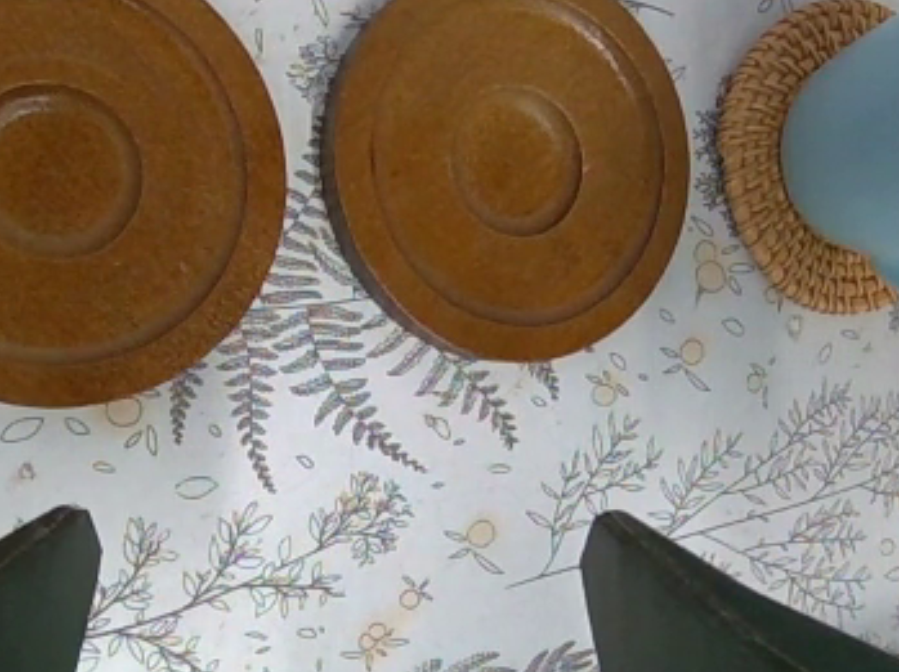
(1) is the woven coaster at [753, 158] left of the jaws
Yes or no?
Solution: no
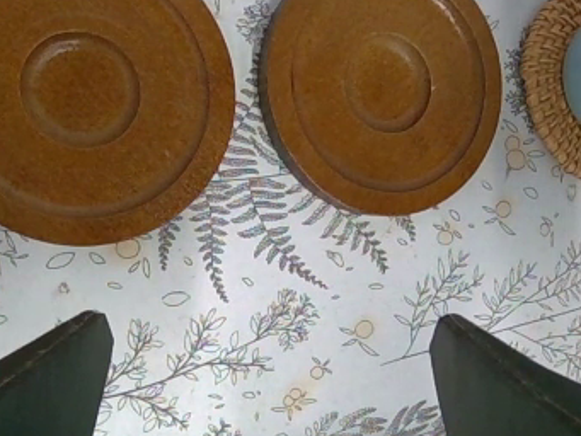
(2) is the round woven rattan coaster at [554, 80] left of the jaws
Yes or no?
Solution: no
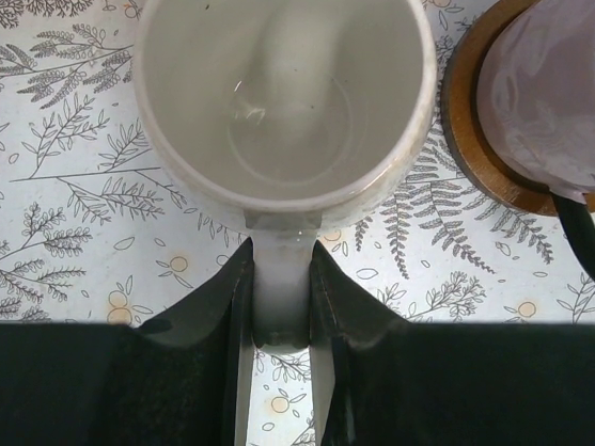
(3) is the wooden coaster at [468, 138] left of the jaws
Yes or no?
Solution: no
